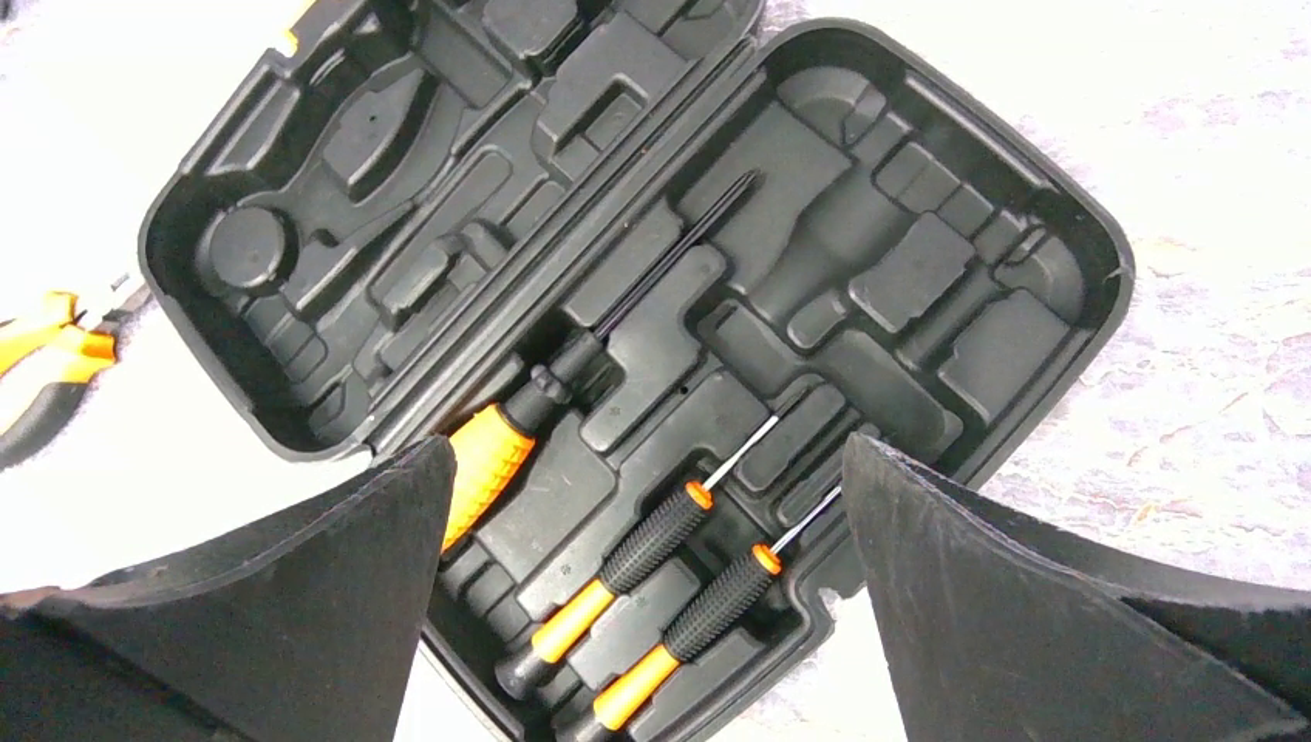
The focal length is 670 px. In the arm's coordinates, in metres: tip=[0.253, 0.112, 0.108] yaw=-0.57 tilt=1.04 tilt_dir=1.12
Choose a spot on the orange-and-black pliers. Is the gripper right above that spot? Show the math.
Orange-and-black pliers: pixel (61, 351)
Going straight down, the gripper lands at: (695, 456)
Error right in the image: about -0.284 m
Error up in the image: about 0.047 m
Image right, in the arm's axes = (cos(yaw), sin(yaw)) = (cos(-0.57), sin(-0.57)) = (0.842, -0.540)
Image up, in the arm's axes = (-sin(yaw), cos(yaw)) = (0.540, 0.842)
Move = error right * image right + error up * image up = -0.284 * (0.842, -0.540) + 0.047 * (0.540, 0.842) = (-0.214, 0.193) m
Target = tip + move = (0.253, 0.112) + (-0.214, 0.193) = (0.039, 0.305) m
Length of the move = sqrt((-0.214)^2 + 0.193^2) = 0.288 m
Lined up (within 0.02 m)? 0.288 >= 0.02, so no
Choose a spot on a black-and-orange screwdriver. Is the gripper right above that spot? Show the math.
Black-and-orange screwdriver: pixel (667, 526)
Going straight down, the gripper lands at: (695, 456)
Error right in the image: about -0.009 m
Error up in the image: about -0.023 m
Image right, in the arm's axes = (cos(yaw), sin(yaw)) = (cos(-0.57), sin(-0.57)) = (0.842, -0.540)
Image up, in the arm's axes = (-sin(yaw), cos(yaw)) = (0.540, 0.842)
Move = error right * image right + error up * image up = -0.009 * (0.842, -0.540) + (-0.023) * (0.540, 0.842) = (-0.020, -0.015) m
Target = tip + move = (0.253, 0.112) + (-0.020, -0.015) = (0.233, 0.097) m
Length of the move = sqrt((-0.020)^2 + (-0.015)^2) = 0.025 m
Lined up (within 0.02 m)? 0.025 >= 0.02, so no
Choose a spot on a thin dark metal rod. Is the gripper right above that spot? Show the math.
Thin dark metal rod: pixel (744, 184)
Going straight down, the gripper lands at: (695, 456)
Error right in the image: about 0.017 m
Error up in the image: about 0.093 m
Image right, in the arm's axes = (cos(yaw), sin(yaw)) = (cos(-0.57), sin(-0.57)) = (0.842, -0.540)
Image up, in the arm's axes = (-sin(yaw), cos(yaw)) = (0.540, 0.842)
Move = error right * image right + error up * image up = 0.017 * (0.842, -0.540) + 0.093 * (0.540, 0.842) = (0.065, 0.069) m
Target = tip + move = (0.253, 0.112) + (0.065, 0.069) = (0.318, 0.181) m
Length of the move = sqrt(0.065^2 + 0.069^2) = 0.095 m
Lined up (within 0.02 m)? 0.095 >= 0.02, so no
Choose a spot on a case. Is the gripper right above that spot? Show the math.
Case: pixel (449, 170)
Going straight down, the gripper lands at: (695, 456)
Error right in the image: about -0.101 m
Error up in the image: about 0.116 m
Image right, in the arm's axes = (cos(yaw), sin(yaw)) = (cos(-0.57), sin(-0.57)) = (0.842, -0.540)
Image up, in the arm's axes = (-sin(yaw), cos(yaw)) = (0.540, 0.842)
Move = error right * image right + error up * image up = -0.101 * (0.842, -0.540) + 0.116 * (0.540, 0.842) = (-0.022, 0.152) m
Target = tip + move = (0.253, 0.112) + (-0.022, 0.152) = (0.231, 0.264) m
Length of the move = sqrt((-0.022)^2 + 0.152^2) = 0.154 m
Lined up (within 0.02 m)? 0.154 >= 0.02, so no
